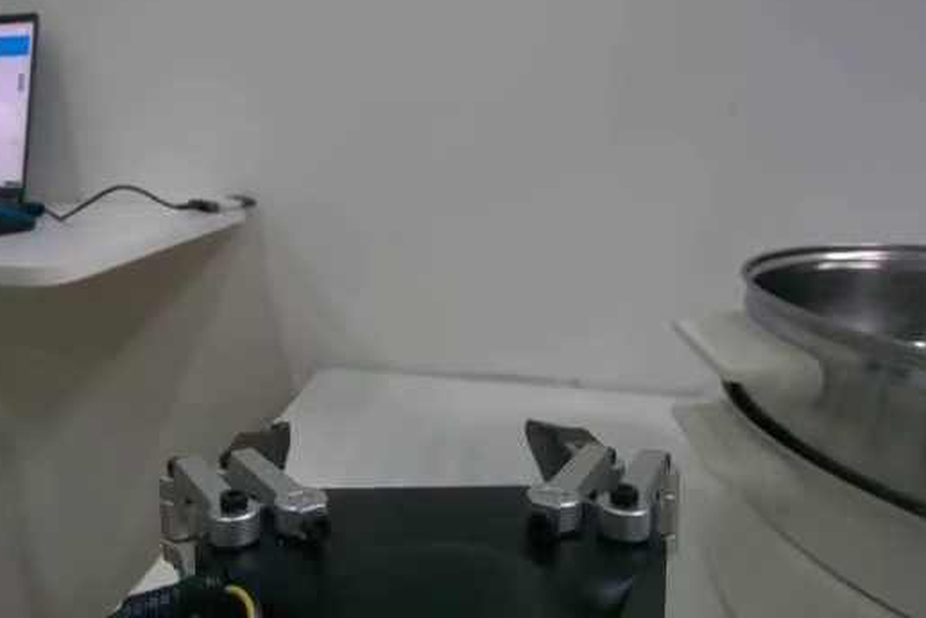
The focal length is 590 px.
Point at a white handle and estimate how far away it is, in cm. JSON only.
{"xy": [758, 362], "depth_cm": 29.3}
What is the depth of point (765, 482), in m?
0.30
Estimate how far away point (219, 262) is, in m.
0.80
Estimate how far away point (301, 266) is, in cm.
76.7
